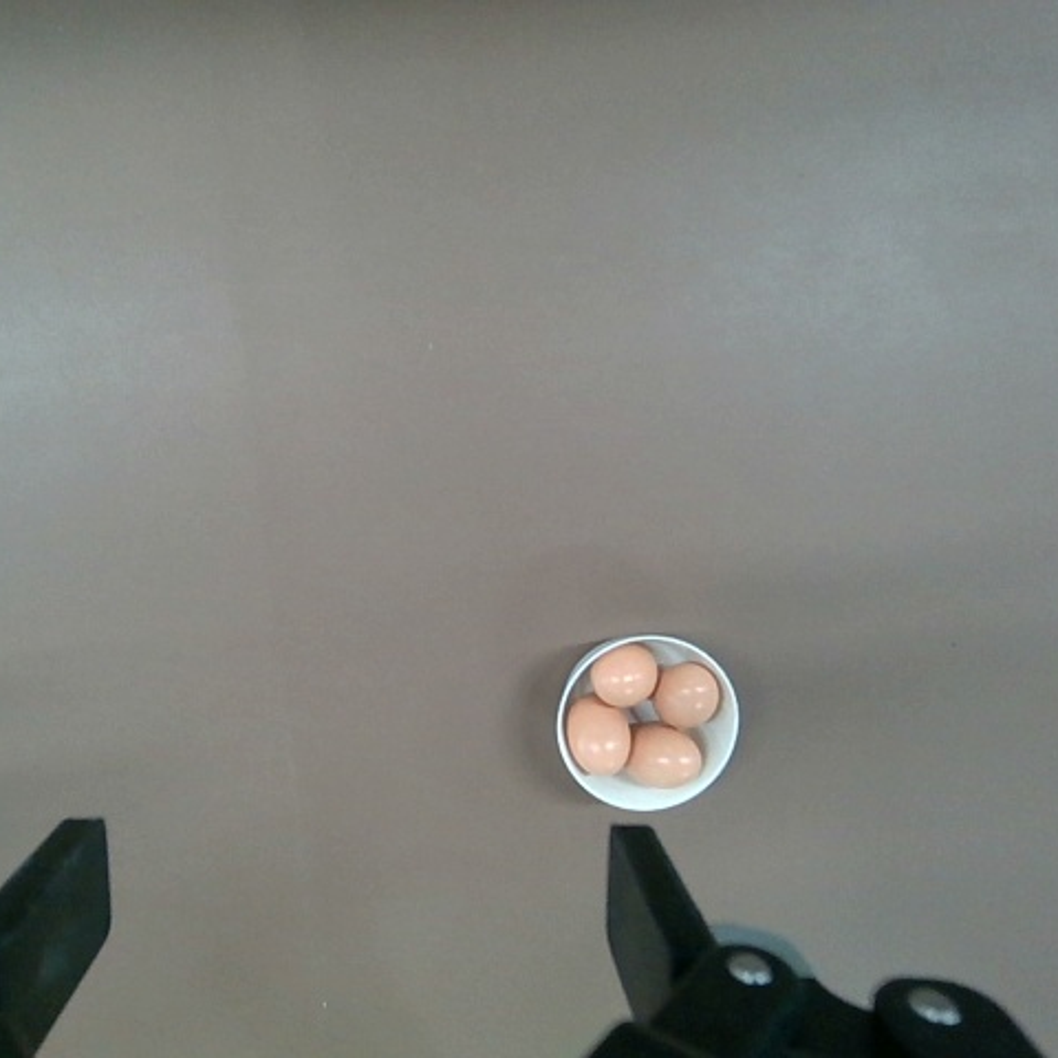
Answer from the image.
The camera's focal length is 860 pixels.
<question>To push the bowl near (717, 737) off the farther of the photo's left and right edges, which side of it do I poke, left or right?</question>
<answer>right</answer>
<question>A hand reaching in from which edge of the photo is less likely to knock the bowl near (717, 737), left or right?</question>
<answer>left</answer>
